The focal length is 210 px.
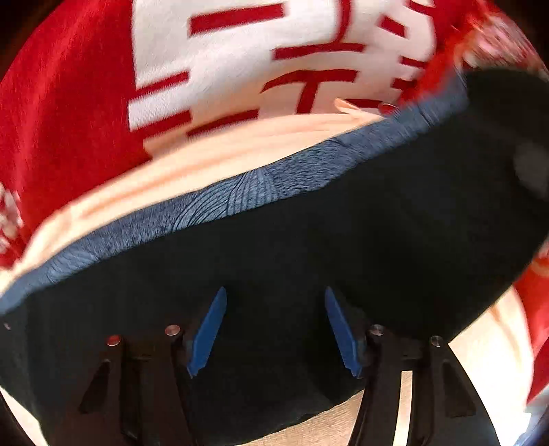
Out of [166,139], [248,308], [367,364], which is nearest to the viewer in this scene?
[367,364]

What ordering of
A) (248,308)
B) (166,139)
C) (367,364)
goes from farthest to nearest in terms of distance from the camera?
(166,139)
(248,308)
(367,364)

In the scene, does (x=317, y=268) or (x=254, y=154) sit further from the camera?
(x=254, y=154)

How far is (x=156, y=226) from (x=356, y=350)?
0.168m

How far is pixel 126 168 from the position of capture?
7.08 inches

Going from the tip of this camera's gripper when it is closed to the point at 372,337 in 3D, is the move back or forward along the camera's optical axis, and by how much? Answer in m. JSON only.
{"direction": "back", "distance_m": 0.060}

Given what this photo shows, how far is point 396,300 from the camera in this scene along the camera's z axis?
11.2 centimetres

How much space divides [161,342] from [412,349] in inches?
3.94

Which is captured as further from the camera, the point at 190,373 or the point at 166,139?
the point at 166,139

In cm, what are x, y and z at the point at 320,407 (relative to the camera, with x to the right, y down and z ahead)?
(2.6, 10.2, 9.1)

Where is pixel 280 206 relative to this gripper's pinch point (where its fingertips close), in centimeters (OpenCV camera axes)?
(0.4, -5.4, 2.1)

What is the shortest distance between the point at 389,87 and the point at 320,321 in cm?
31.5

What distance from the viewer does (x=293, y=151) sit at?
19.0cm

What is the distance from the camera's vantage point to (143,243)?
15.3 cm

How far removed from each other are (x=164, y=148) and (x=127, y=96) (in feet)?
0.241

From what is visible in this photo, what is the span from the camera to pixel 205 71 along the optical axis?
0.135 m

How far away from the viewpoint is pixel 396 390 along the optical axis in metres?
0.043

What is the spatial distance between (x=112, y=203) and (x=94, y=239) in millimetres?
43

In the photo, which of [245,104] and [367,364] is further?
[245,104]

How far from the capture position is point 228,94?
0.166m

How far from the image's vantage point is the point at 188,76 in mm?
133

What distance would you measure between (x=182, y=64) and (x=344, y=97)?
194 millimetres

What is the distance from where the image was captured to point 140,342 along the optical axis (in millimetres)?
66

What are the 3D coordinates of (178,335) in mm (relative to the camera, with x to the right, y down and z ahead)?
(-40, 42, 74)

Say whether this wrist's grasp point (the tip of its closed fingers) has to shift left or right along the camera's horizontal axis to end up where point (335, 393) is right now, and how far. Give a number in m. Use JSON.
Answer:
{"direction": "right", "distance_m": 0.035}

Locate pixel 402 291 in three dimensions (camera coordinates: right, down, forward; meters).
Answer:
(0.080, 0.036, 0.113)

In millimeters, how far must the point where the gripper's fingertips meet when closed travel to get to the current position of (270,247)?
27
